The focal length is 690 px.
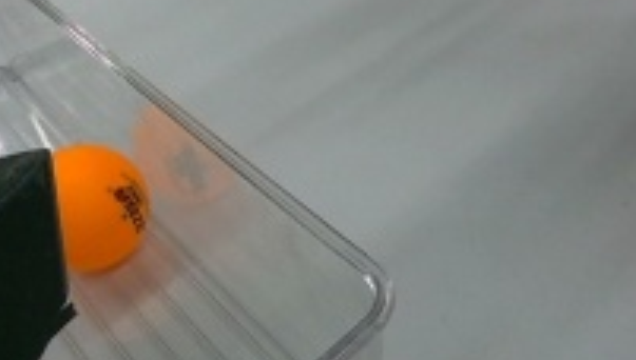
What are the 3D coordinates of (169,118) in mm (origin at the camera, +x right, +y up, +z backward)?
(-38, 16, -178)

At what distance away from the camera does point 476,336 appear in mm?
210

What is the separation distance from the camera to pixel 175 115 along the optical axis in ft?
0.577

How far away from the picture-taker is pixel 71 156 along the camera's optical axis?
21.7 centimetres

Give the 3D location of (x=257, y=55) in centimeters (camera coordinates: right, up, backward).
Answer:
(-2.8, 5.8, -31.6)

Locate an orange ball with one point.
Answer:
[99, 206]

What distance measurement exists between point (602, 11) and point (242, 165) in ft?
0.792

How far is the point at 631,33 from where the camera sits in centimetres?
31.4

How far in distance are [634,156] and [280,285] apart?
15.1 centimetres

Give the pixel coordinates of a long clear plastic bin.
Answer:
(175, 159)

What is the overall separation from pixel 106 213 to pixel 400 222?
9.9 cm

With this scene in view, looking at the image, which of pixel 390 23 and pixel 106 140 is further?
pixel 390 23

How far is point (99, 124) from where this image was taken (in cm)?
25.5

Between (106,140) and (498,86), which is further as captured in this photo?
(498,86)

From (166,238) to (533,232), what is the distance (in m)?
0.127

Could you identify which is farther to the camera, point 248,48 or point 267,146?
point 248,48

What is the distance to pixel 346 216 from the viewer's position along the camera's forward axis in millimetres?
246

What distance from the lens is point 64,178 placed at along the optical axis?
0.212 metres

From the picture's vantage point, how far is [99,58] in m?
0.200
